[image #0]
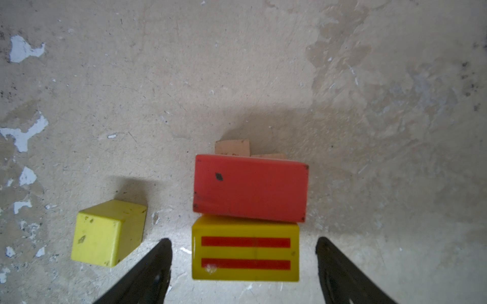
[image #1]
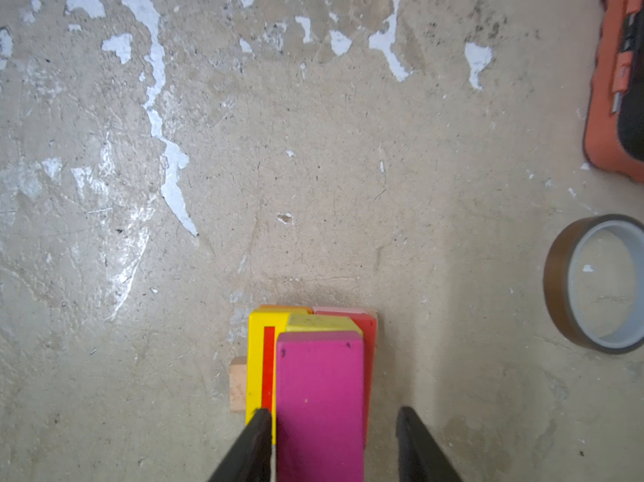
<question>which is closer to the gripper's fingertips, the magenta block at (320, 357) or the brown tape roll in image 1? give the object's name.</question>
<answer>the magenta block</answer>
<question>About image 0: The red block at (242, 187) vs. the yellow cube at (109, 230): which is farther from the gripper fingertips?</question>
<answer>the yellow cube</answer>
